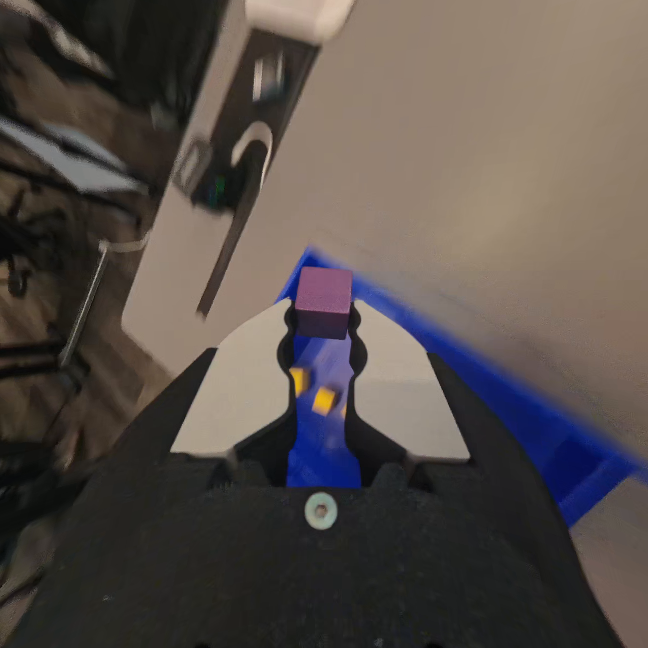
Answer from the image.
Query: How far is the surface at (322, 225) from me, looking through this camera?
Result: around 341 millimetres
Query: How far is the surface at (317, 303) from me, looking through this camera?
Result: around 120 millimetres
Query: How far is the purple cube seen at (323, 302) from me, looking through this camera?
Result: around 120 millimetres
